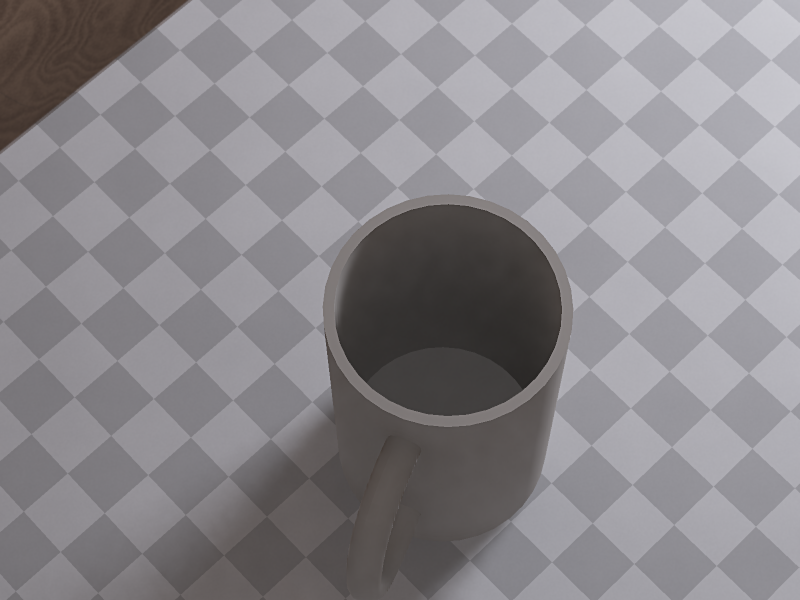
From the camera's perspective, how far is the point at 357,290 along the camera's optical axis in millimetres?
551

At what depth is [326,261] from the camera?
646mm

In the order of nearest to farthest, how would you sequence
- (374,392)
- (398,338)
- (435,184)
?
(374,392) → (398,338) → (435,184)

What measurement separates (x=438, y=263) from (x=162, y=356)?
115mm

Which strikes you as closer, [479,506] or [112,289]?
[479,506]

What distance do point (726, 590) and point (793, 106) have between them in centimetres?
17.2

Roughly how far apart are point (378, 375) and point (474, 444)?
0.11 metres

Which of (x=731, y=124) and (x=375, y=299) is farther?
(x=731, y=124)

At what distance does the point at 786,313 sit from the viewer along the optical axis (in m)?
0.64

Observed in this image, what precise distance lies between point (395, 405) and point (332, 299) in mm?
34

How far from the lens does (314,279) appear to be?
64.4 centimetres

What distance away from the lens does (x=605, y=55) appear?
0.68 meters

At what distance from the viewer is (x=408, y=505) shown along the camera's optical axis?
0.58 m

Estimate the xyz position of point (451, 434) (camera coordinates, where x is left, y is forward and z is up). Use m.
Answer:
(-0.014, 0.510, -0.035)

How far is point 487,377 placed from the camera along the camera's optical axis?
0.63 metres

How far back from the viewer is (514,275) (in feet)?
1.82

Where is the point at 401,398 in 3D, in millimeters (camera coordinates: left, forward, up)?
(0, 624, -32)
